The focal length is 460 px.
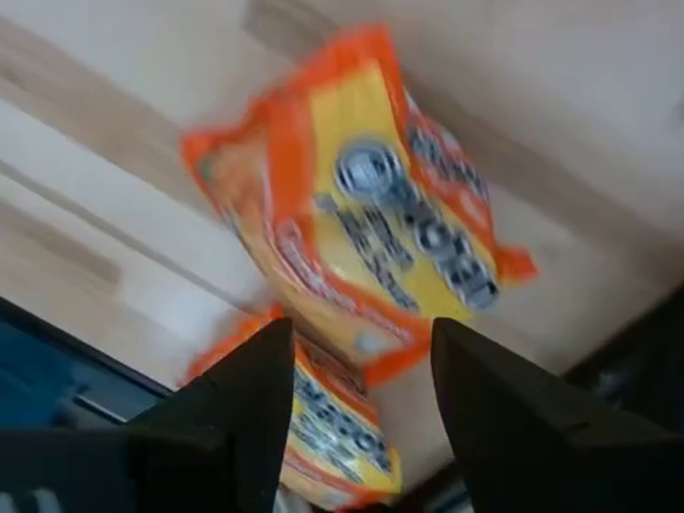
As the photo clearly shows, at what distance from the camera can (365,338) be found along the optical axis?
0.558ft

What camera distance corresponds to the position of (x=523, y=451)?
6.9cm

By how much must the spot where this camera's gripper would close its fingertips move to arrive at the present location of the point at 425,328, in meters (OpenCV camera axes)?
(0.021, 0.004, 0.042)

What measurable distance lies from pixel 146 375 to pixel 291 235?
19.9 cm

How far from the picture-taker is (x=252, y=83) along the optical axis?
179 mm

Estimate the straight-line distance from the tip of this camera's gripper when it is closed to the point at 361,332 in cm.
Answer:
5.8

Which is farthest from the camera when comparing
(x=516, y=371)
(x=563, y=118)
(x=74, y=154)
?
(x=74, y=154)

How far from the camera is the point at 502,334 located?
0.211m

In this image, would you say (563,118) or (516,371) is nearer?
(516,371)

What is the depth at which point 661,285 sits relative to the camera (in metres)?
0.183

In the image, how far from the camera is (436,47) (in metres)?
0.159

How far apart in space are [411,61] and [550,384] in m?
0.126

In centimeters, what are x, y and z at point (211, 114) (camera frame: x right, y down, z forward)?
(-5.4, -5.9, 18.9)

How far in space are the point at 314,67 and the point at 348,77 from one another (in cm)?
1.3

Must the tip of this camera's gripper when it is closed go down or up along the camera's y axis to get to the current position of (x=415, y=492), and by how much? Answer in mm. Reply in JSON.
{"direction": "down", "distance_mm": 119}

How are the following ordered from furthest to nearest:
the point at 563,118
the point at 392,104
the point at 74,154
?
the point at 74,154 > the point at 563,118 > the point at 392,104

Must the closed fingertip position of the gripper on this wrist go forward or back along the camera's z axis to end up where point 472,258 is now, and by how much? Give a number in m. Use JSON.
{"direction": "forward", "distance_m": 0.026}

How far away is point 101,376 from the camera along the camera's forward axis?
0.301 m

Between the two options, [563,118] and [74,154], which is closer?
[563,118]

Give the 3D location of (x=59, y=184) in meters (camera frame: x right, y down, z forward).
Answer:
(-0.144, -0.037, 0.227)

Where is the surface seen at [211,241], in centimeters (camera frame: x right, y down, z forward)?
(-6.4, -0.7, 22.2)

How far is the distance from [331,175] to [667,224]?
0.127m

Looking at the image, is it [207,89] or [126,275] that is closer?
[207,89]

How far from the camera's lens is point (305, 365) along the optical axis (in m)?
0.208

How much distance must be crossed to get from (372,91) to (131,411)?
0.288 m

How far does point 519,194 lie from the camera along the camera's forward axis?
178 mm

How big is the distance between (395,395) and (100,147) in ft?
0.626
